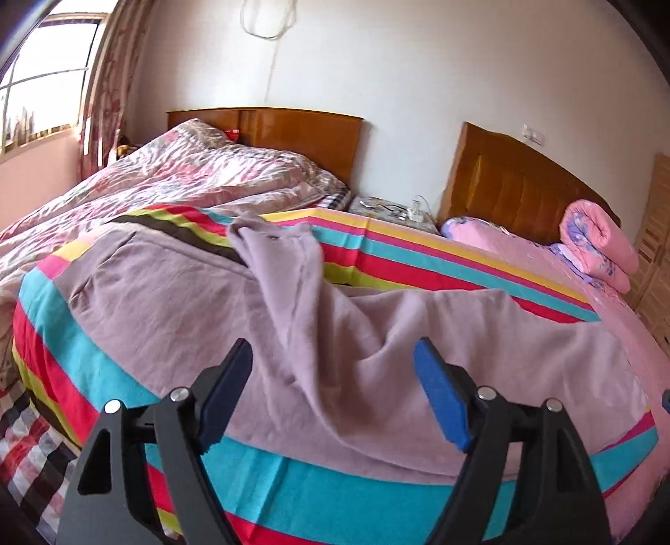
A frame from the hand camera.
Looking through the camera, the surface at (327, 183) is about 139.6 centimetres away.
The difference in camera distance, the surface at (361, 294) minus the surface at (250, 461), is 16.7 centimetres.
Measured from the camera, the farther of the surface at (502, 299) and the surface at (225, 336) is the surface at (502, 299).
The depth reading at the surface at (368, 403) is 18.0 centimetres.
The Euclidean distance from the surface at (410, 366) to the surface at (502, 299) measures 23.5 centimetres.
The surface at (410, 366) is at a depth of 20.1 centimetres.
